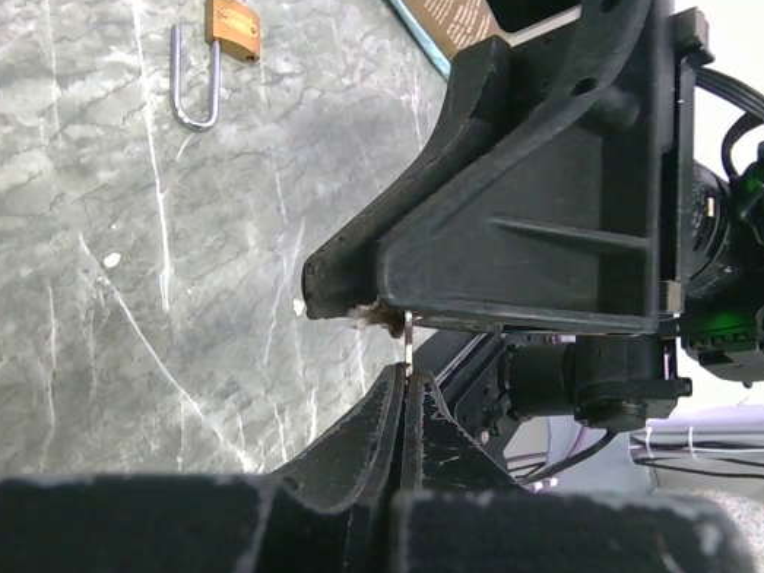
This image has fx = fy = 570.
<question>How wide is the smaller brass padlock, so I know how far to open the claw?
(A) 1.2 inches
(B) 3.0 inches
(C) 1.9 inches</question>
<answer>(A) 1.2 inches</answer>
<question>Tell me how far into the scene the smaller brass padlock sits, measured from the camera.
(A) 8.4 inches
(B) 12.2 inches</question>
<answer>(B) 12.2 inches</answer>
